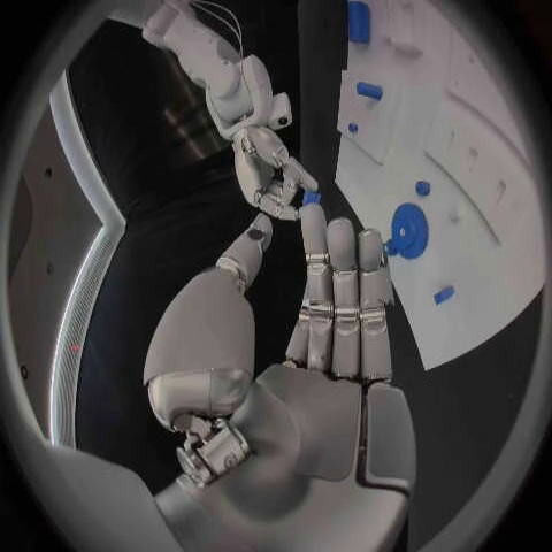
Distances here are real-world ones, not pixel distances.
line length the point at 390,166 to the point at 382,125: 4.8 centimeters
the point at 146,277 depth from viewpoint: 81.2 centimeters
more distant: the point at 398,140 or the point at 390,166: The point at 390,166
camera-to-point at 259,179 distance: 23.6 centimeters
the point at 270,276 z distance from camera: 74.6 centimeters
